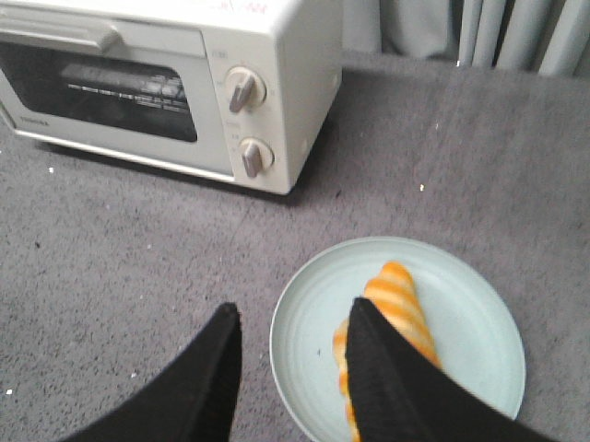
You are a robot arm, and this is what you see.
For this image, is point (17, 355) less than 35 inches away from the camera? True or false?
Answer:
True
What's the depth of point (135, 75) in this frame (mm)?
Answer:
About 429 millimetres.
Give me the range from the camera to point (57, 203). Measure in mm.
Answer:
514 millimetres.
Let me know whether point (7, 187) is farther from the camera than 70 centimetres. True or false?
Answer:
False
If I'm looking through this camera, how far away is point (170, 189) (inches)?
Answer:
Approximately 20.4 inches.
